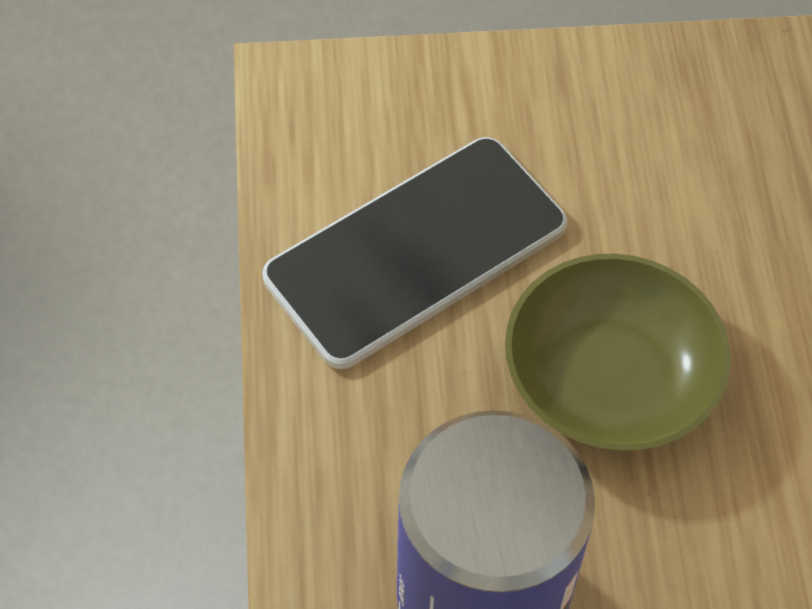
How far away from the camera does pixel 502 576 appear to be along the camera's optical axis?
0.586 m

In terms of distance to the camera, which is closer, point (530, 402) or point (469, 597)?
point (469, 597)

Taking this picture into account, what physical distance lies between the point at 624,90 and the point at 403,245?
0.155 meters

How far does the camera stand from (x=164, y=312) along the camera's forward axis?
177.5cm

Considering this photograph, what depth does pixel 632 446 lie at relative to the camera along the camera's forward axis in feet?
2.324

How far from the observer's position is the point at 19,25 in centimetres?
198.2

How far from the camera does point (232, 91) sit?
193.4 cm

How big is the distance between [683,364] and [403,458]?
13.9 centimetres

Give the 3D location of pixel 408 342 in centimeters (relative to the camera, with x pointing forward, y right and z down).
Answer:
(76.2, 0.1, 1.8)

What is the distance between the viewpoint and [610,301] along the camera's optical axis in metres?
0.766

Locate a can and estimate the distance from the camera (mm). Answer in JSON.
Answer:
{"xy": [492, 516], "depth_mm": 598}

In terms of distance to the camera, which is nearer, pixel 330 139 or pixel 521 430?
pixel 521 430

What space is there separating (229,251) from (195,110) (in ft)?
0.677

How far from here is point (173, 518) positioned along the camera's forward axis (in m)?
1.650

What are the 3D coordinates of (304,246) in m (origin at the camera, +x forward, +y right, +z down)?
(0.779, -0.049, -0.028)

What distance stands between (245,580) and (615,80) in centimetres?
90.9

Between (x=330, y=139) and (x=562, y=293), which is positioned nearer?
(x=562, y=293)

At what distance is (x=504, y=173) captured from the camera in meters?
0.803
